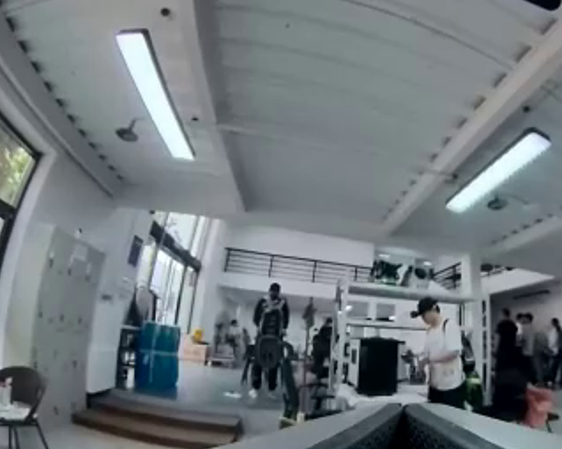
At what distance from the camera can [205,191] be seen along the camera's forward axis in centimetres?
319.3

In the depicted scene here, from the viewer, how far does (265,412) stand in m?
2.591

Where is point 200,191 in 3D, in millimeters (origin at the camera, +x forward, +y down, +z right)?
(3206, -368, -900)

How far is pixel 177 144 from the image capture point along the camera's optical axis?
6.759 feet

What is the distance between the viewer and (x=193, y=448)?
1892mm

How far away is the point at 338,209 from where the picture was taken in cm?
304.2

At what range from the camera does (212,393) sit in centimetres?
310.4

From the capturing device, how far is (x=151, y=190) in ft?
10.895

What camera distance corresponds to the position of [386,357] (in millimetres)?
1622

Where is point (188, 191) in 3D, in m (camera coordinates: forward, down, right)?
(3.245, -0.376, -1.053)

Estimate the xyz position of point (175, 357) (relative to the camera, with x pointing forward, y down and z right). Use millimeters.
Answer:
(3288, 1589, -1425)

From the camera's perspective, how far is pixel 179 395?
2.910 meters
